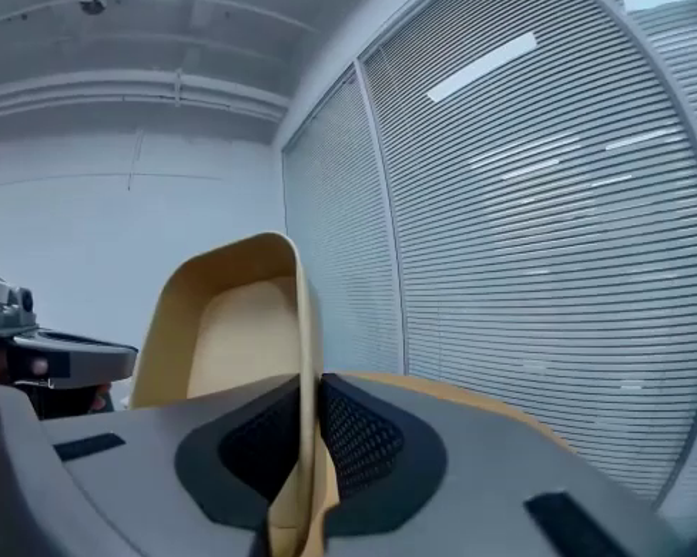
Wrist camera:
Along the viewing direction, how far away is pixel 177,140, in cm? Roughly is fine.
118 cm

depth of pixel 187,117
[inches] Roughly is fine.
47 in

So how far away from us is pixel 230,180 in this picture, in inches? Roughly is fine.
57 in

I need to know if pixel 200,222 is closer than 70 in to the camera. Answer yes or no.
yes

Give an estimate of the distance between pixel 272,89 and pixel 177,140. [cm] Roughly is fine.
88 cm

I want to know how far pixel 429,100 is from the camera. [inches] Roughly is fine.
25 in

